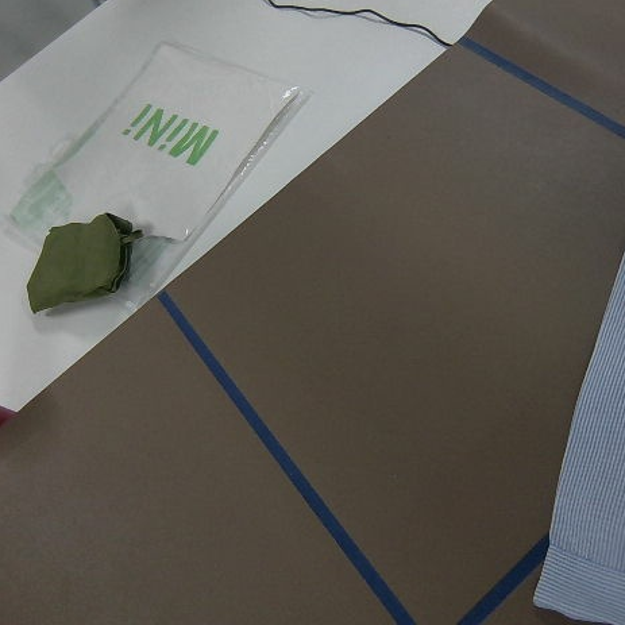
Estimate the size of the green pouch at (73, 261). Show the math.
Real size ≈ 12.2 cm
Edge pixels: (33, 272), (131, 247)
Size in the image = sqrt((131 - 33)^2 + (272 - 247)^2) = 101 px
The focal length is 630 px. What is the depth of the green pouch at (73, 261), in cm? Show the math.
Depth = focal length * real size / size in the image = 630 * 12.2 / 101 = 76.1 cm
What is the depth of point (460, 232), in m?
0.547
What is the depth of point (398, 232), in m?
0.564
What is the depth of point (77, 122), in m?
0.923
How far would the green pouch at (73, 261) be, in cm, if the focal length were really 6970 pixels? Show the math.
Depth = focal length * real size / size in the image = 6970 * 12.2 / 101 = 841.9 cm
